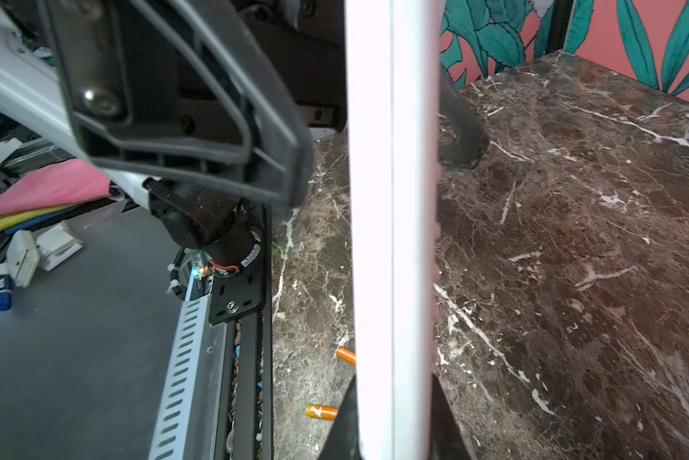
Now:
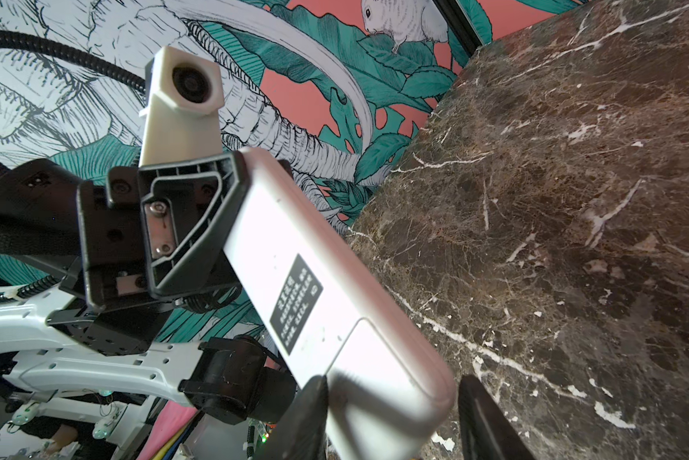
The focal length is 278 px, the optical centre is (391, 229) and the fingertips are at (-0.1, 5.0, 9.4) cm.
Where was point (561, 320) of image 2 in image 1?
[533, 325]
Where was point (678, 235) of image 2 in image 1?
[639, 317]
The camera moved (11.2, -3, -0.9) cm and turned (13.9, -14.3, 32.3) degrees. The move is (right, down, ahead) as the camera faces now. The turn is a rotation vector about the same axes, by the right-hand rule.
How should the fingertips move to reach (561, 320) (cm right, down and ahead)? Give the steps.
In image 1: (533, 325)
Lens distortion: small
Corrected for the turn = (533, 325) rotated by (-13.9, 14.3, -32.3) degrees = (717, 287)
Parallax in x = 717 - 561 = 156 px
Pixels from centre = 717 - 391 = 326 px
Depth = (focal length * move right - pixels from centre * move ahead) / parallax = (278 * 11.2 - 326 * (-0.9)) / 156 = (3113.6 - (-293.4)) / 156 = 3407 / 156 = 21.8 cm
Right of the camera: about 13.4 cm
Down from the camera: about 6.7 cm
From the fingertips = (right, down, depth) - fingertips = (13.4, 6.7, 21.8) - (-0.1, 5.0, 9.4) = (13.5, 1.7, 12.4) cm
Between the fingers? no
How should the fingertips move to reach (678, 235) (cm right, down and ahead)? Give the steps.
In image 1: (639, 317)
Lens distortion: small
Corrected for the turn = (639, 317) rotated by (-13.9, 14.3, -32.3) degrees = (860, 199)
Parallax in x = 860 - 678 = 182 px
Pixels from centre = 860 - 391 = 469 px
Depth = (focal length * move right - pixels from centre * move ahead) / parallax = (278 * 11.2 - 469 * (-0.9)) / 182 = (3113.6 - (-422.1)) / 182 = 3535.7 / 182 = 19.4 cm
Right of the camera = (x - centre x) * depth / focal length = (678 - 391) * 19.4 / 278 = 20.0 cm
Down from the camera = (y - centre y) * depth / focal length = (235 - 229) * 19.4 / 278 = 0.4 cm
From the fingertips = (right, down, depth) - fingertips = (20.0, 0.4, 19.4) - (-0.1, 5.0, 9.4) = (20.1, -4.6, 10.0) cm
Between the fingers? no
